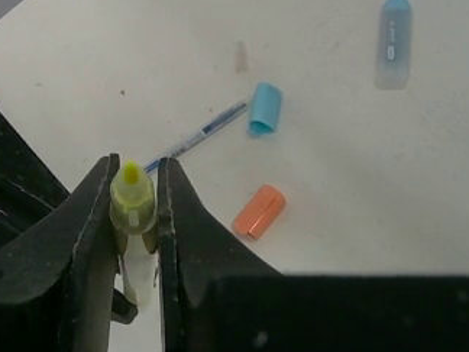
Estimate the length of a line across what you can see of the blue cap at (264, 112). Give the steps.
Physical size ≈ 4.3 cm
Endpoints: (261, 133), (269, 85)
Apparent size = √((269 - 261)² + (133 - 85)²) = 49 px
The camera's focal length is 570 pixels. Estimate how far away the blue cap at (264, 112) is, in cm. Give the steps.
Depth = focal length × physical size / apparent size = 570 × 4.3 / 49 = 50.0 cm
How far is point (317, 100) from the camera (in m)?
0.482
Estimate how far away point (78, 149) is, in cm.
57.0
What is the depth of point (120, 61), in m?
0.609
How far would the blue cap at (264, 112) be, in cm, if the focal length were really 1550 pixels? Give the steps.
Depth = focal length × physical size / apparent size = 1550 × 4.3 / 49 = 136.0 cm
